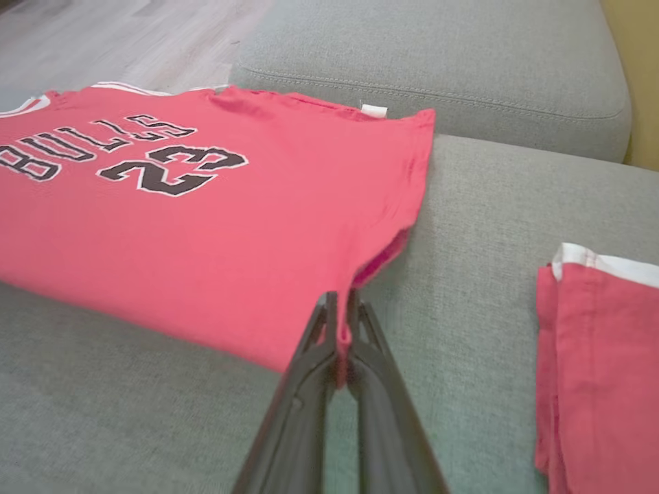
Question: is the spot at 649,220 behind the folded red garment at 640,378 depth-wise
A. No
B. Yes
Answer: B.

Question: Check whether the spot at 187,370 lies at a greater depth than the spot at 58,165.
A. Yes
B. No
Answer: B.

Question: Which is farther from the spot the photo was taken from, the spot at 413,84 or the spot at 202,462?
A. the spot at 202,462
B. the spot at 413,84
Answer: B.

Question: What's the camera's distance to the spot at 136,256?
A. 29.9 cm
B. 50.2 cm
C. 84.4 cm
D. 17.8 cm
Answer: D.

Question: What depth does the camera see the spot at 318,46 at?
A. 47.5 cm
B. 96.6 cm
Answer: A.

